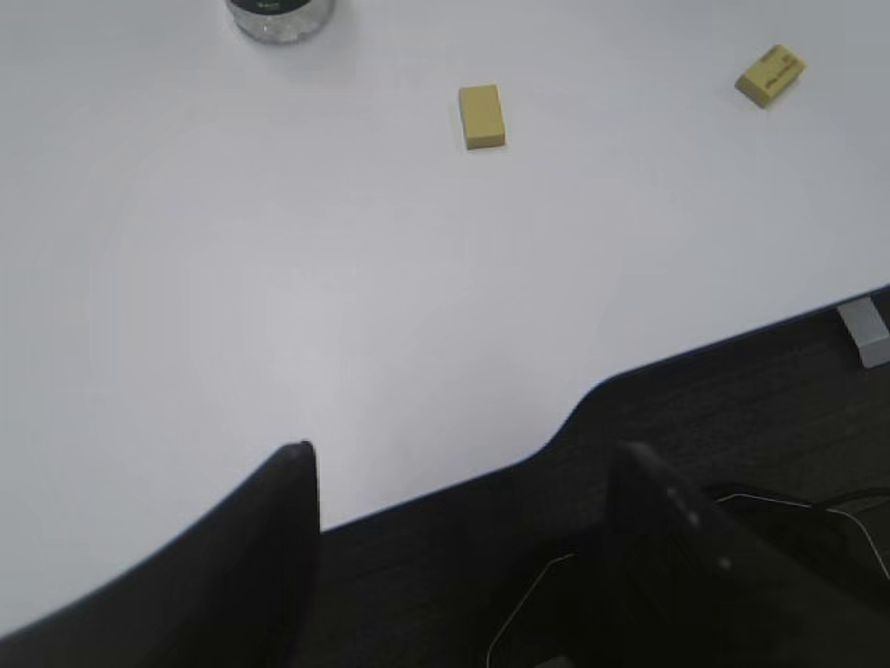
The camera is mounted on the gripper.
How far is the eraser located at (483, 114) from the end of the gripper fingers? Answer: 287 millimetres
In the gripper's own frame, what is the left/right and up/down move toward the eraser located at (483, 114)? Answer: right by 16 millimetres and up by 38 millimetres
